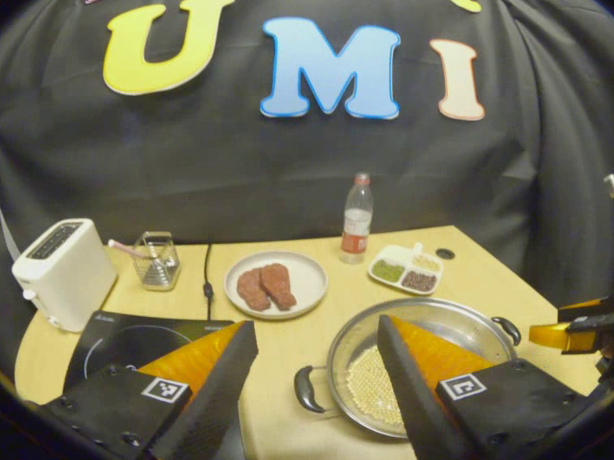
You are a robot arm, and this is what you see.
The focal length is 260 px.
real distance point (459, 260) to point (134, 228) (mm): 861
measured depth of point (212, 201) (mm): 595
camera range to point (444, 327) (mm): 342
point (459, 260) depth estimate (mm): 575
